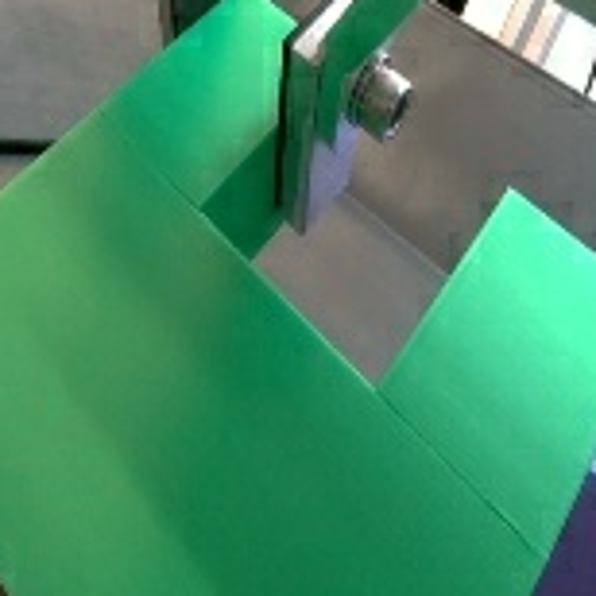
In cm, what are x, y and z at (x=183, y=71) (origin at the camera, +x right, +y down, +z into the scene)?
(-2.5, -3.7, 12.7)

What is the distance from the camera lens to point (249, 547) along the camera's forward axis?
0.091 m

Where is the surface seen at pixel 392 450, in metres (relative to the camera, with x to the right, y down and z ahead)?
(0.014, 0.018, 0.097)

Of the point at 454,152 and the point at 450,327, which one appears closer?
the point at 450,327

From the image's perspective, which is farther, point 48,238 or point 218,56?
point 218,56

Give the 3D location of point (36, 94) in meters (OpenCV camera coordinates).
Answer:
(-0.141, -0.083, 0.309)

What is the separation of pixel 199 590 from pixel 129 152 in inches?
2.51

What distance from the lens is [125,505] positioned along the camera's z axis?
8.9 centimetres

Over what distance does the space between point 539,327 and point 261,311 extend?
0.048 metres

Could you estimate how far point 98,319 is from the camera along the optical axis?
0.100 metres

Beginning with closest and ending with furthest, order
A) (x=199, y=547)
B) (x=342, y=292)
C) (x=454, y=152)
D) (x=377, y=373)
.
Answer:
(x=199, y=547), (x=377, y=373), (x=342, y=292), (x=454, y=152)

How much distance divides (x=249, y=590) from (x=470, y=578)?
0.103 ft

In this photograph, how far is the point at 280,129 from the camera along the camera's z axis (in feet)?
0.409

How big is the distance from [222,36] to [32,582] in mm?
92

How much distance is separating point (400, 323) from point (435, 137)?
0.650 feet

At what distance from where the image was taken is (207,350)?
0.101 meters

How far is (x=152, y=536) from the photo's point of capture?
8.7 cm

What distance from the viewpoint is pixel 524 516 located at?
0.095m

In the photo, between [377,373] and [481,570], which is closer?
[481,570]

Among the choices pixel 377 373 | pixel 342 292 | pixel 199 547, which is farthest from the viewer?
pixel 342 292

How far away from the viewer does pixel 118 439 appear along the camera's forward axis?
3.64 inches

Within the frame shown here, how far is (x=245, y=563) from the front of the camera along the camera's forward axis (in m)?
0.089

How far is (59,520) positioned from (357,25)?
0.271 ft
